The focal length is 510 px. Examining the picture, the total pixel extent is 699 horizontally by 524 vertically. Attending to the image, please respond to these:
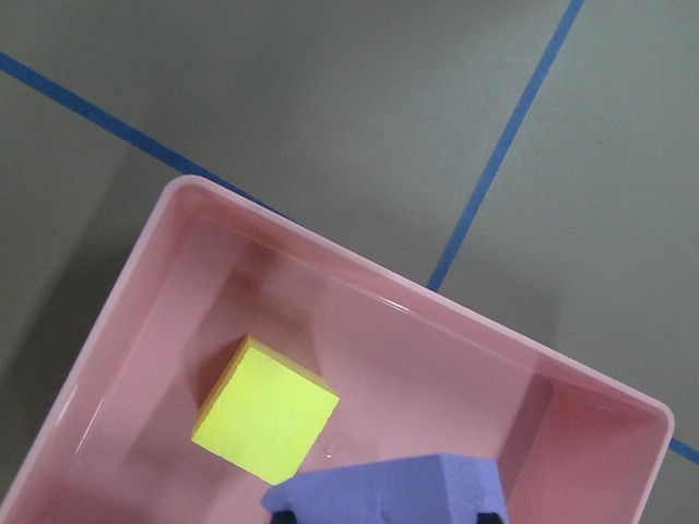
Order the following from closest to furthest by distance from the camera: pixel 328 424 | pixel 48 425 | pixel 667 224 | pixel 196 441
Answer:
pixel 48 425 < pixel 196 441 < pixel 328 424 < pixel 667 224

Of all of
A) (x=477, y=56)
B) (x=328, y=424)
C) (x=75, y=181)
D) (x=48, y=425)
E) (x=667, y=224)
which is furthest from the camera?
(x=667, y=224)

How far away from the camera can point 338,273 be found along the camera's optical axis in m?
0.338

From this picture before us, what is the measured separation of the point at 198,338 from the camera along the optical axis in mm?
340

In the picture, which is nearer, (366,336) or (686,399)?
(366,336)

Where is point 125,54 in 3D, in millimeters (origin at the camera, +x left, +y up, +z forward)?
(147, 138, 332)

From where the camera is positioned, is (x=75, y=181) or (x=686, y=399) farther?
(x=686, y=399)

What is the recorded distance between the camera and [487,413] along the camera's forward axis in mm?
386

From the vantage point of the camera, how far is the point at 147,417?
0.333 m

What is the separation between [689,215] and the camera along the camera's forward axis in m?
0.432

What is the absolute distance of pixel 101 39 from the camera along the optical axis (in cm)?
32.9

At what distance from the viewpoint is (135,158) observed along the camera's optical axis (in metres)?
0.334

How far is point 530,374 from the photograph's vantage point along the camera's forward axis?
0.393 metres

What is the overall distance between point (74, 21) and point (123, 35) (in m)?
0.031

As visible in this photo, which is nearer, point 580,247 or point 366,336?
point 366,336

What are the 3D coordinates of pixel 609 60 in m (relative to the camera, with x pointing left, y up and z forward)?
(-0.213, 0.167, 0.414)

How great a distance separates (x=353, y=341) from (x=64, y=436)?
0.184m

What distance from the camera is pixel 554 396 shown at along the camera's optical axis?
397mm

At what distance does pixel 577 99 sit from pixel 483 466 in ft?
1.178

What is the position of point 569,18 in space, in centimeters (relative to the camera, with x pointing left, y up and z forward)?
(-17.7, 19.8, 40.6)

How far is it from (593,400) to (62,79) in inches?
16.47

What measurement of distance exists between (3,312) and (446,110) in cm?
33.1

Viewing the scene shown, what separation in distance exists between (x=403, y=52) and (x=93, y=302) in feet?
0.913
